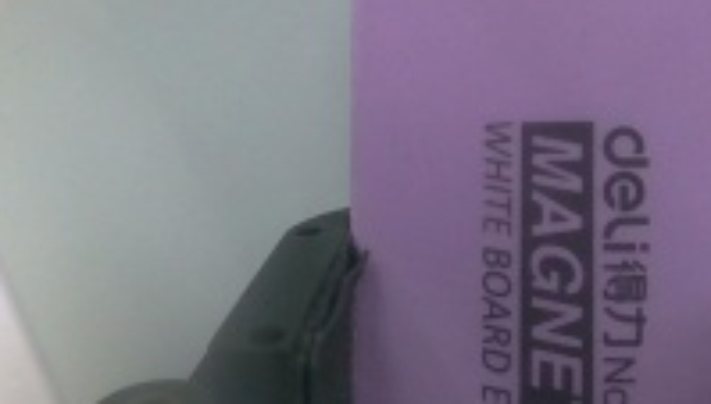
Input: how far away is the point at 509,370 from the camera in this shot
Report lengths in cm. No need to be exact. Tell me briefly.
Output: The depth is 9 cm.
Input: Check whether the eraser located at 559,151 lies at a greater depth than the point at 287,134. Reply YES or NO.
Output: NO
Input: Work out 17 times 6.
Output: 102
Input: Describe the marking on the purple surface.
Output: Dark printed lettering, turned sideways
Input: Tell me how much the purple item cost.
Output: I can't tell its price from the photo.
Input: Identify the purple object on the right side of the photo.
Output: It looks like a Deli magnetic whiteboard eraser.
